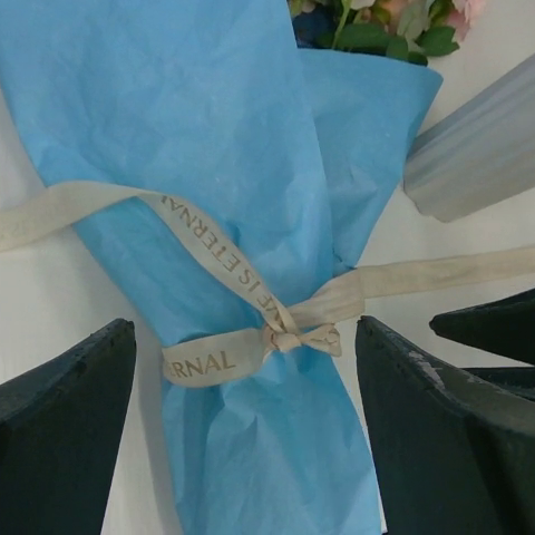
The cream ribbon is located 11.0 centimetres from the end effector's fingertips.
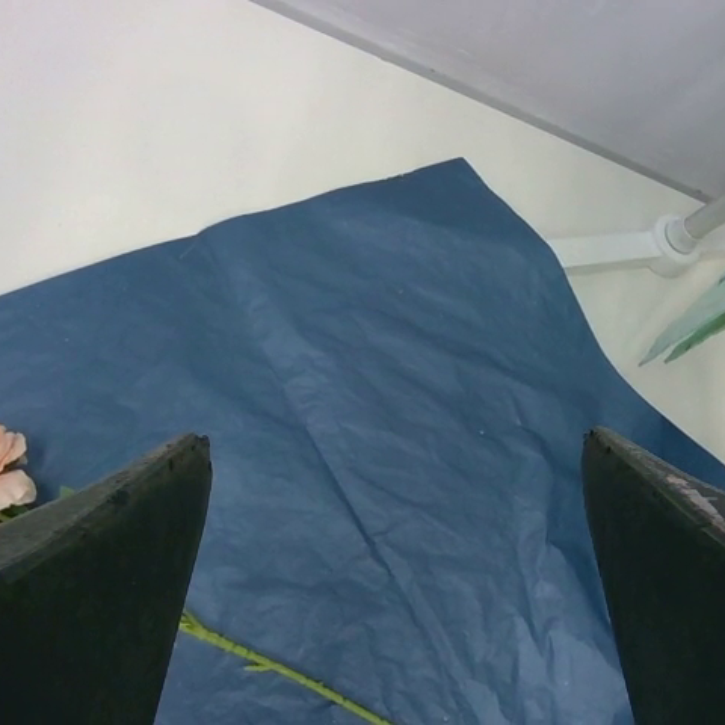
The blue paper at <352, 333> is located 35.3 centimetres from the end effector's fingertips.
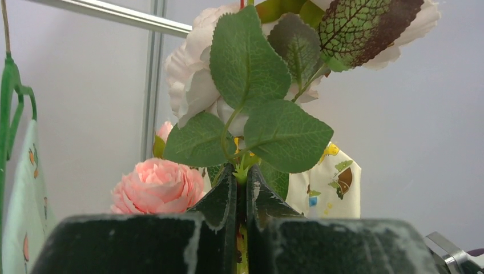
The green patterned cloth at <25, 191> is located 27.1 centimetres from the end effector's fingertips.
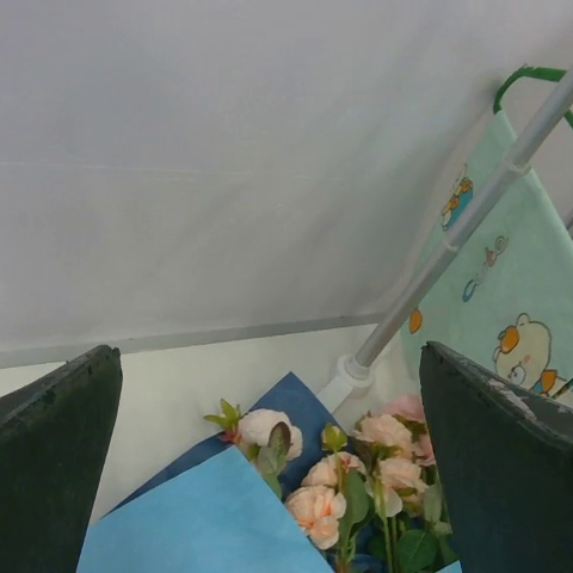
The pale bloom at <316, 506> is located 40.0 centimetres from the end effector's fingertips.
